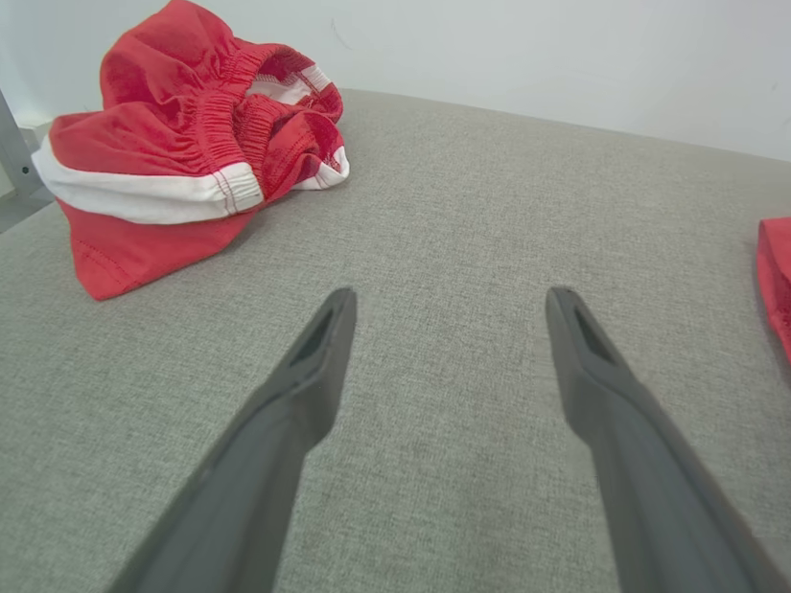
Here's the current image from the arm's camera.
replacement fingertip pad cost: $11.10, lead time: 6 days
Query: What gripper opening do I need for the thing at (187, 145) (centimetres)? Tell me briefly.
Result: About 11.7 cm across.
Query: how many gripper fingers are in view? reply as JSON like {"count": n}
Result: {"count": 2}
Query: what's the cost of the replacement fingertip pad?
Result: The replacement fingertip pad costs $11.10.
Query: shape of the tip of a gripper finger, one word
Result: Rounded
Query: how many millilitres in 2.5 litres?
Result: 2500 mL
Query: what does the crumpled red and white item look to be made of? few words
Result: Soft fabric
